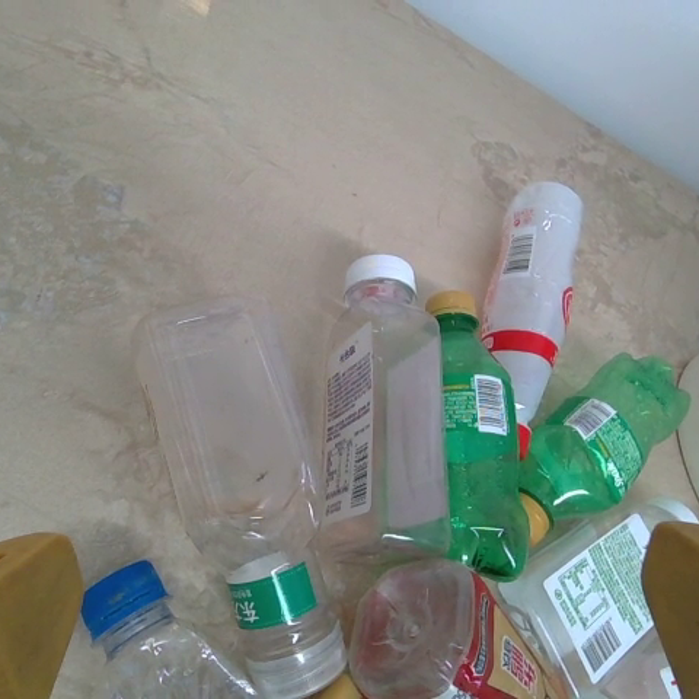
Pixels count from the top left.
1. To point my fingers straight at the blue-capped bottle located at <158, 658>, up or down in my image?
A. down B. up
A
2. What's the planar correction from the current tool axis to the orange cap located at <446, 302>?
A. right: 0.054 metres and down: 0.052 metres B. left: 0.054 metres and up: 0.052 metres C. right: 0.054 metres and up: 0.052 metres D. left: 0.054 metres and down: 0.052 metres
A
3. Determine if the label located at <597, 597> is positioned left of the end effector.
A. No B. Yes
A
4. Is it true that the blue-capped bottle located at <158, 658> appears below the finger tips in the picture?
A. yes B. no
A
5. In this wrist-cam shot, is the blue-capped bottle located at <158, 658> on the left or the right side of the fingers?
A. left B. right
A
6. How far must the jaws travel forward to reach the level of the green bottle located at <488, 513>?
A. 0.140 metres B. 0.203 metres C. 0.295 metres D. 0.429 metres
A
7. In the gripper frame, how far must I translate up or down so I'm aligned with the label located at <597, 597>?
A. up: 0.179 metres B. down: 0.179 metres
B
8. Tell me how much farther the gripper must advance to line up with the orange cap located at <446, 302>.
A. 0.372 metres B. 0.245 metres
B
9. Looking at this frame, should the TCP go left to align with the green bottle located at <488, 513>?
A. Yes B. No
B
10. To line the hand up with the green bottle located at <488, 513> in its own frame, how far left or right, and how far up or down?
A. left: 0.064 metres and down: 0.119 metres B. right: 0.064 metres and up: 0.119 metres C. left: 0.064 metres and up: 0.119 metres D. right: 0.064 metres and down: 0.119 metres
D
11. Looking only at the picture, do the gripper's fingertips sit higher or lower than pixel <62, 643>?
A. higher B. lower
A
